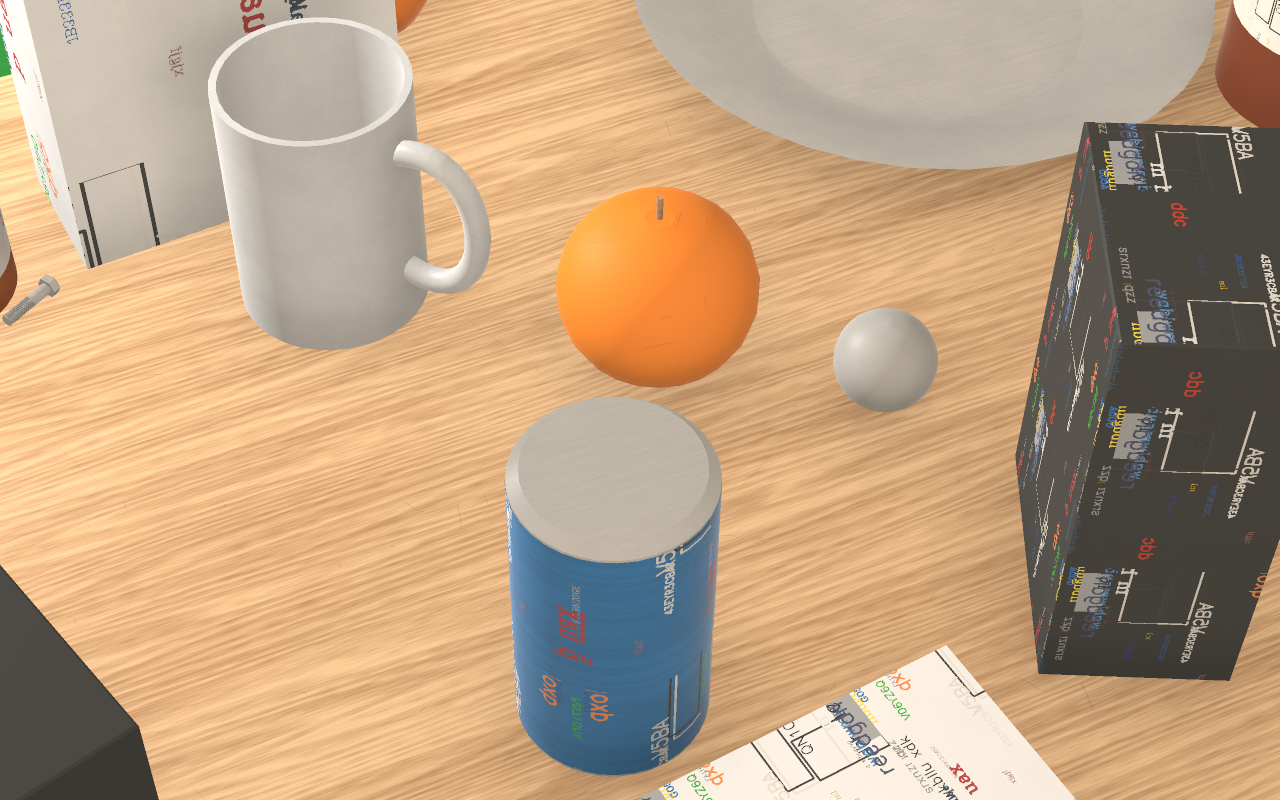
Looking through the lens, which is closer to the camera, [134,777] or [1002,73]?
[134,777]

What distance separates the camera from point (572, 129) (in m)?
0.960

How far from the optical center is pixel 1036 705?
0.756 m

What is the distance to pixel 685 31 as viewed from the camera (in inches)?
38.66

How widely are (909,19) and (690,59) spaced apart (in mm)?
114

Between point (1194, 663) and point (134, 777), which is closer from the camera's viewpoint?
point (134, 777)

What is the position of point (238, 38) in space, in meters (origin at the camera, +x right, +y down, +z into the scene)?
(-0.156, -0.141, 0.857)

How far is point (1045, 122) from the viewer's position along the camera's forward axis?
949 mm

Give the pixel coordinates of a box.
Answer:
(1156,405)

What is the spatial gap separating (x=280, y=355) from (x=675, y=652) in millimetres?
251

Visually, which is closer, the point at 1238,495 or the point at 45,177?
the point at 1238,495

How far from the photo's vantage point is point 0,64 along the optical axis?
4.144 ft

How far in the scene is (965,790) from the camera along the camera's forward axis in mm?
703

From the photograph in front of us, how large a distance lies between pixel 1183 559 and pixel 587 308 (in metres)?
0.236

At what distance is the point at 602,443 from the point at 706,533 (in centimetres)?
4.3

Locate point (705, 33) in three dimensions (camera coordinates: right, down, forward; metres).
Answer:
(0.029, -0.164, 0.987)

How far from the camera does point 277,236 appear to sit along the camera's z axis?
0.826 m

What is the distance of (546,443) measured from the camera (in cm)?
67.2

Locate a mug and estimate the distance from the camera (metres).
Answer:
(337, 195), 0.810 metres
